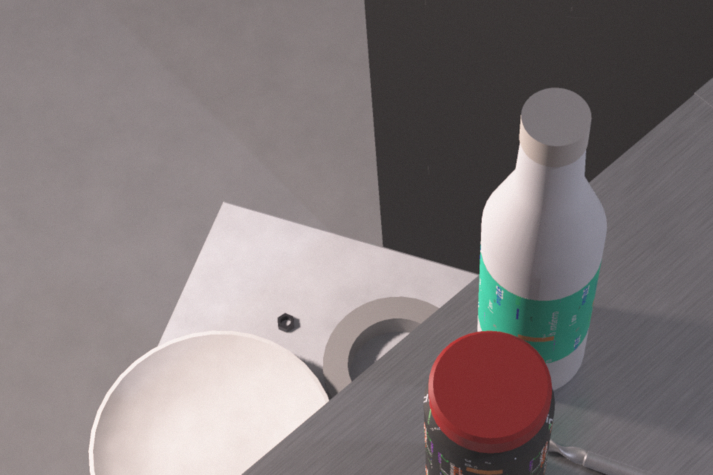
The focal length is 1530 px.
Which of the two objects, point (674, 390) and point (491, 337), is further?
point (674, 390)

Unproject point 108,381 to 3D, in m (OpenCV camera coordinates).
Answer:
(-0.342, 0.198, 2.119)

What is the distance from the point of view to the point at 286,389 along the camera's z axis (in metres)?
1.178

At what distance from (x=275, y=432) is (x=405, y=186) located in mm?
767

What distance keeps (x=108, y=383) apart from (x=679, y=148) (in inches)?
52.69

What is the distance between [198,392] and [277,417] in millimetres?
66

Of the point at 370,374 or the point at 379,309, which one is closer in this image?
the point at 370,374

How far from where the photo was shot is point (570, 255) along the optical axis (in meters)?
0.718

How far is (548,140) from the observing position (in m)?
0.653

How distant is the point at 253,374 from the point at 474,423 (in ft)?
1.724

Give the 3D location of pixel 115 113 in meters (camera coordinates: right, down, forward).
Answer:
(-0.367, -0.189, 2.337)

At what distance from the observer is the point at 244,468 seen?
1165 mm

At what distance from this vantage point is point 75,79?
2371 millimetres

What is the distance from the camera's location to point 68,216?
2.252 meters

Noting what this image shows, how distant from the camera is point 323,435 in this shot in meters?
0.841

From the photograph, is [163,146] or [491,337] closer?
[491,337]

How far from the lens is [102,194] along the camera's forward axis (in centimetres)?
226.8
